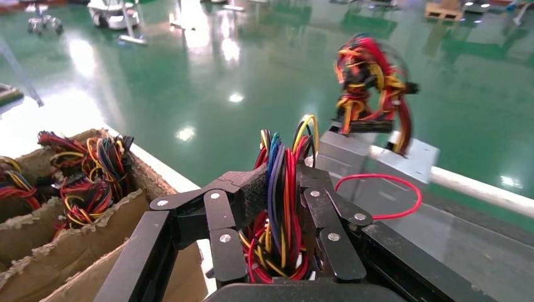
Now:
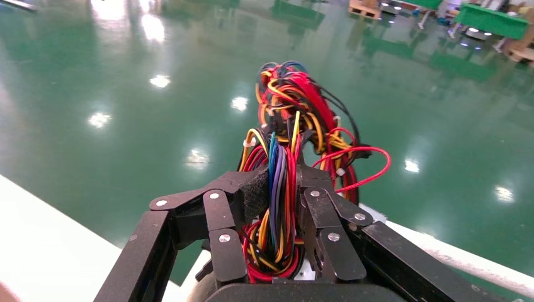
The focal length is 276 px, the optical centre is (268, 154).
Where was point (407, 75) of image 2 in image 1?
[497, 77]
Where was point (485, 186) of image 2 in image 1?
out of view
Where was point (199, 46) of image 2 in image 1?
[273, 63]
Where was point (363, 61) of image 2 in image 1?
[444, 66]
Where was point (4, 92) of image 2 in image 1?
[125, 108]
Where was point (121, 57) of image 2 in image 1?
[208, 76]
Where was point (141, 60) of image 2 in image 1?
[222, 78]
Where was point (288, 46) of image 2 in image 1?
hidden
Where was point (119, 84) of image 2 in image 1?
[207, 98]
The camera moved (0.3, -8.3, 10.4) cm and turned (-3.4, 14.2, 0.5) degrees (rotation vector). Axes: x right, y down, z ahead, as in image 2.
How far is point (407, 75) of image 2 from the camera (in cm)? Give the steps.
In image 1: (497, 77)
Lens distortion: small
With the camera's turn undone = (497, 77) rotated by (3.4, -14.2, -0.5) degrees = (402, 70)
Shift in x = 402 - 407 = -5 px, too small to triangulate
Depth ~ 300.6 cm
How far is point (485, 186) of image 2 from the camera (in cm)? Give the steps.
In image 1: out of view, so can't triangulate
Depth ~ 186.7 cm
